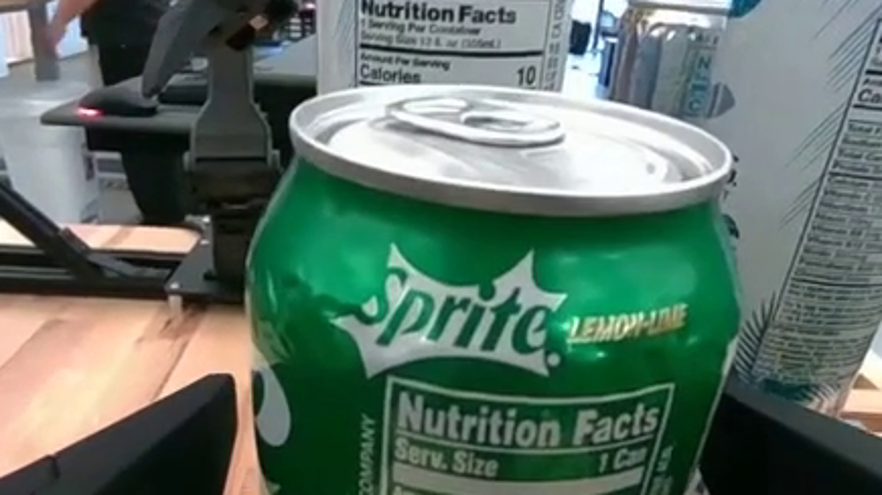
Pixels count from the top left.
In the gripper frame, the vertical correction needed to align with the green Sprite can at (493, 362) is 2.4 cm up.
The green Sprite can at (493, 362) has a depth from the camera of 6.7 cm.
